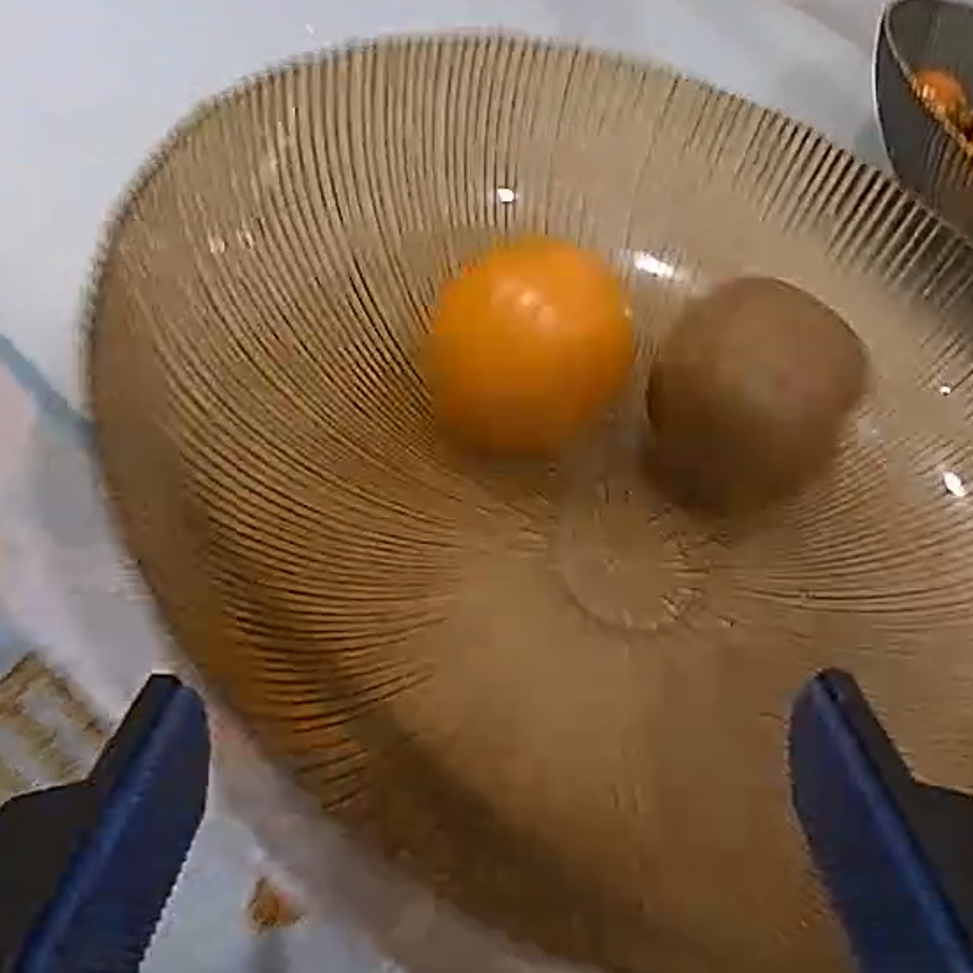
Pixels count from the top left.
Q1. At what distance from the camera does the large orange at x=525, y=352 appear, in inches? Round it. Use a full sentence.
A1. The estimated depth of the large orange at x=525, y=352 from the camera is 10 in.

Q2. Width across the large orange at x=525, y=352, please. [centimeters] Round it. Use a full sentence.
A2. A gripper closing on the large orange at x=525, y=352 needs an opening of about 6 cm.

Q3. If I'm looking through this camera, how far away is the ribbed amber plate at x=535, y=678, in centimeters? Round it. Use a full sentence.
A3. From the viewpoint of this photo, the ribbed amber plate at x=535, y=678 is 25 cm away.

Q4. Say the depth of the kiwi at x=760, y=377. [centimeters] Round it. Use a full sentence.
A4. The distance between the lens and the kiwi at x=760, y=377 is 28 cm.

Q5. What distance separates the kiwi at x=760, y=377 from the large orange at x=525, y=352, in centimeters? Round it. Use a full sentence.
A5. Measured point to point, the kiwi at x=760, y=377 and the large orange at x=525, y=352 are 6 cm apart.

